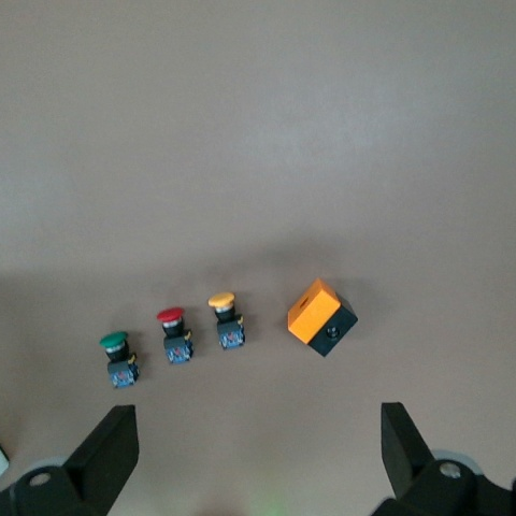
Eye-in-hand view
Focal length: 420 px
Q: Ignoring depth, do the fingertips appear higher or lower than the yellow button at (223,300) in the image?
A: lower
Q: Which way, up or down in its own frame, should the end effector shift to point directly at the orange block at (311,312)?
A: down
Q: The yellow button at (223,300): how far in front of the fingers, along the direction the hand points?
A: about 43.0 centimetres
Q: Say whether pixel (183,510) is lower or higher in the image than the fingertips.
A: lower
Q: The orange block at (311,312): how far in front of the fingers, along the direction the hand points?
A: about 38.1 centimetres
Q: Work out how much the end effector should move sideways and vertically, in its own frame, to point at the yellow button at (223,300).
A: left 7.5 centimetres; down 4.8 centimetres
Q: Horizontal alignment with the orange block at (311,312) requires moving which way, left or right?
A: right
